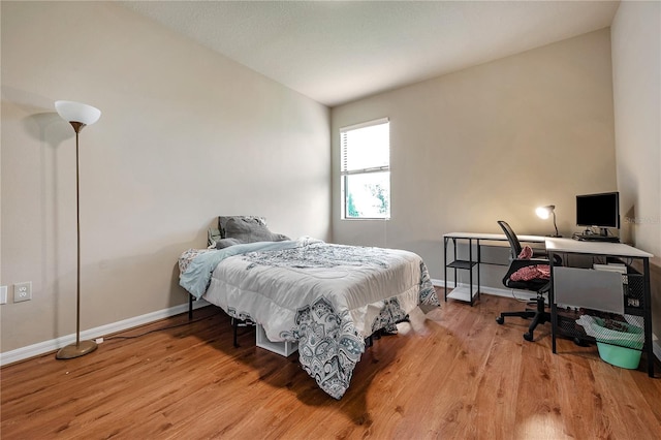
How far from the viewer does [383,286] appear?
2.01m

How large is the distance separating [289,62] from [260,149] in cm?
114

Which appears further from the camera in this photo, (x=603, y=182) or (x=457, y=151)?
(x=457, y=151)

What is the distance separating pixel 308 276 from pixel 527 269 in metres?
2.04

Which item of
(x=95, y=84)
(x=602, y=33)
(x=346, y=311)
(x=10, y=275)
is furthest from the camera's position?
(x=602, y=33)

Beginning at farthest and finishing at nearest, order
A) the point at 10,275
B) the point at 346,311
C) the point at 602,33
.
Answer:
1. the point at 602,33
2. the point at 10,275
3. the point at 346,311

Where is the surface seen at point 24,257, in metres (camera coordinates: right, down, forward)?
(-2.24, 0.28, 2.02)

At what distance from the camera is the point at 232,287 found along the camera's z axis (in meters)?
2.20

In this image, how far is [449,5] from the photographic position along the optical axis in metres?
2.48

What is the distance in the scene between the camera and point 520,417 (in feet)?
4.58

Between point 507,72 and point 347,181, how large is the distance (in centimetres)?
263

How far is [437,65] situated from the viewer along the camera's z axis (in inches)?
138

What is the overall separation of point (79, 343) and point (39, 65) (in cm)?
213

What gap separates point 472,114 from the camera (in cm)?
357

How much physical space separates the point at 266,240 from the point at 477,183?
2.76m

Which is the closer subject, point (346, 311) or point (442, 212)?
point (346, 311)

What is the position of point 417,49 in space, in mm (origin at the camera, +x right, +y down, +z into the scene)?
(997, -1952, 3143)

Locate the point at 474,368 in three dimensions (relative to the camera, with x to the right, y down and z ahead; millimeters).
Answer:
(970, 998, 1853)

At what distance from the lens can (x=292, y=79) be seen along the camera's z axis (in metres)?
3.87

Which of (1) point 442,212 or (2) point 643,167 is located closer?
(2) point 643,167

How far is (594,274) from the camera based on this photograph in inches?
73.9

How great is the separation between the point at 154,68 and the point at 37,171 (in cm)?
138

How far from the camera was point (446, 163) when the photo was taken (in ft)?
12.4
